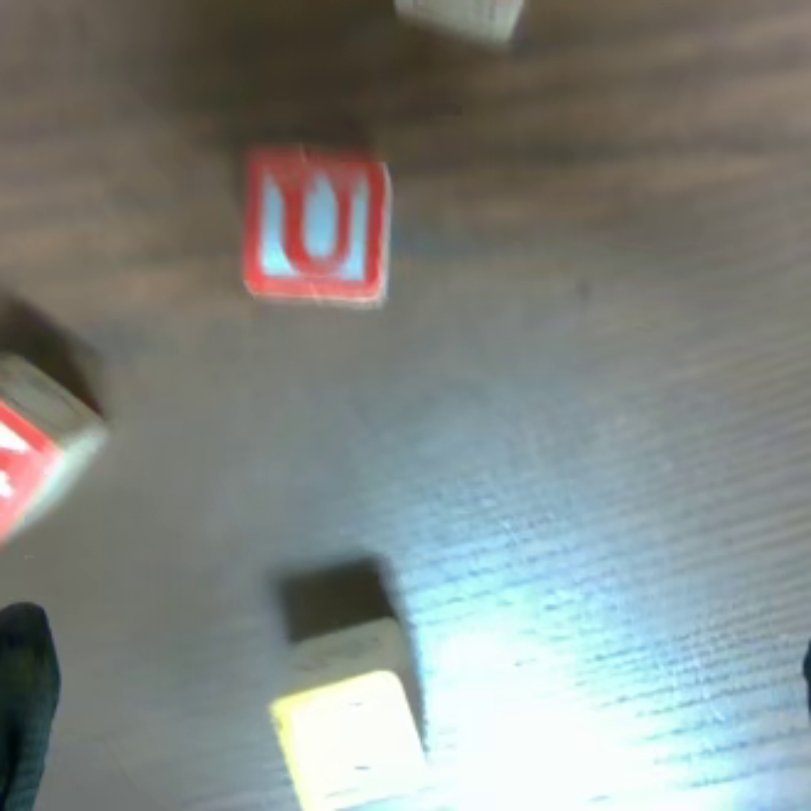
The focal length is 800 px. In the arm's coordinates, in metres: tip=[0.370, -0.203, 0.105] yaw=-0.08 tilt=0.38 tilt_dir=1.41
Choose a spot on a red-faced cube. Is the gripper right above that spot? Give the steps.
Red-faced cube: pixel (315, 229)
Where the gripper would land: (404, 464)
Error right in the picture ≈ -0.020 m
Error up in the picture ≈ 0.058 m
Picture right, in the arm's axes = (cos(yaw), sin(yaw)) = (cos(-0.08), sin(-0.08)) = (0.997, -0.080)
Picture up, in the arm's axes = (-sin(yaw), cos(yaw)) = (0.080, 0.997)
Move = error right × picture right + error up × picture up = -0.020 × (0.997, -0.080) + 0.058 × (0.080, 0.997) = (-0.015, 0.059) m
New position = tip + move = (0.370, -0.203) + (-0.015, 0.059) = (0.355, -0.144) m
Distance to move = √((-0.015)² + 0.059²) = 0.061 m
Lined up (within 0.02 m)? 0.061 ≥ 0.02, so no
